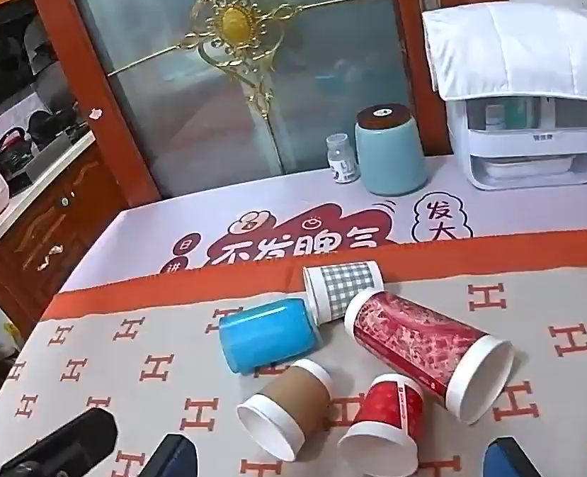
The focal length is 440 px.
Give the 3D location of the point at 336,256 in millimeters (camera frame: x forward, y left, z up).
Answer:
(650, -64, -27)

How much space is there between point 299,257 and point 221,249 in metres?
0.17

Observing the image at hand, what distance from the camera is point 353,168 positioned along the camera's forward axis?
817 mm

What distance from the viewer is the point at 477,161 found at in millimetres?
661

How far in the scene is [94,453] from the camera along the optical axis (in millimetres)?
132

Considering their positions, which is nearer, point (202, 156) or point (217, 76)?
point (217, 76)

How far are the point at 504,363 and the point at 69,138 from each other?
6.995ft

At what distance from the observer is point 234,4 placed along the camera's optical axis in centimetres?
76.6

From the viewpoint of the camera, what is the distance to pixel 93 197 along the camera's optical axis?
1996 mm

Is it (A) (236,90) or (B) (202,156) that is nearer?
(A) (236,90)

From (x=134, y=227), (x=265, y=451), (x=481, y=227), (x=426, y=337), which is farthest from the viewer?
(x=134, y=227)

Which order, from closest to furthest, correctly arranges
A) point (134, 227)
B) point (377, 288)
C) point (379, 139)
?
point (377, 288), point (379, 139), point (134, 227)

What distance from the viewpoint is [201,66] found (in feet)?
2.81

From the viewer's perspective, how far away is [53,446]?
11.8 centimetres

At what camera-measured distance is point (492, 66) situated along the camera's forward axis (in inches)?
21.46

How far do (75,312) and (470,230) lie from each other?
71.1cm

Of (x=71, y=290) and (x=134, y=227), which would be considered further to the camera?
(x=134, y=227)

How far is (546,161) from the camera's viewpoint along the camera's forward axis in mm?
635

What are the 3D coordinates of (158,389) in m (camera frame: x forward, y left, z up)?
(0.535, 0.184, -0.192)

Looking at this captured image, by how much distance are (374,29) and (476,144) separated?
319 millimetres

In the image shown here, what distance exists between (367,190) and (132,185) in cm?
58.6

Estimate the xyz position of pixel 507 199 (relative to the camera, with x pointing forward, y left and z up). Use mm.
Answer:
(660, -348, 77)

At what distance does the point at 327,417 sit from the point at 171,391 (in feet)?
0.71
